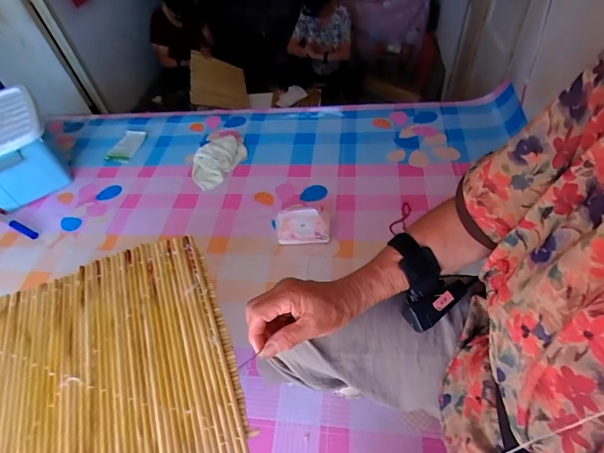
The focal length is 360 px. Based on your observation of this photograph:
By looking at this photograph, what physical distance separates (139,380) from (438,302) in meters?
0.452

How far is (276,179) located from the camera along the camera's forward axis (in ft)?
3.779

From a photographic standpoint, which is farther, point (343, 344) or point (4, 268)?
point (4, 268)

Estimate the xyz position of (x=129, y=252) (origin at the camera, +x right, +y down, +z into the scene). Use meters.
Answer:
(-0.334, 0.050, 0.693)

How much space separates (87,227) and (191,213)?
314 mm

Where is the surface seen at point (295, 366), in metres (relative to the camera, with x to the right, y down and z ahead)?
(-0.008, 0.168, 0.430)

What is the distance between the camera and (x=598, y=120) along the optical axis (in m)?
0.223

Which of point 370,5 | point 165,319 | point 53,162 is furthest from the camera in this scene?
point 370,5

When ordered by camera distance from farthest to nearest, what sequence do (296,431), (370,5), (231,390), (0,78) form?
1. (0,78)
2. (370,5)
3. (296,431)
4. (231,390)

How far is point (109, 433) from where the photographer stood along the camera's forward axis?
1.643 ft

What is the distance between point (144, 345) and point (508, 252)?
541 mm

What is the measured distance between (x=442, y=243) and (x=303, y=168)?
83.8 cm

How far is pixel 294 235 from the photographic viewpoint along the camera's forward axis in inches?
37.68

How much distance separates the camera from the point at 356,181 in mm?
1089

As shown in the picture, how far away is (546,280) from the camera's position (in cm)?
23.1

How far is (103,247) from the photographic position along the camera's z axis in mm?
1060

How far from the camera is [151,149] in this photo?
128.9 cm

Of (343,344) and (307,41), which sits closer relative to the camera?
(343,344)

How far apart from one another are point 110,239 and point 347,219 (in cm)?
71.2

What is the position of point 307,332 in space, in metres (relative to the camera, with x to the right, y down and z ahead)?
(0.006, 0.102, 0.345)

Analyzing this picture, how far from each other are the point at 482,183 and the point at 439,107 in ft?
3.308

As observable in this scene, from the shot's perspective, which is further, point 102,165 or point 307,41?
point 307,41

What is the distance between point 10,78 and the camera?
2.027 metres
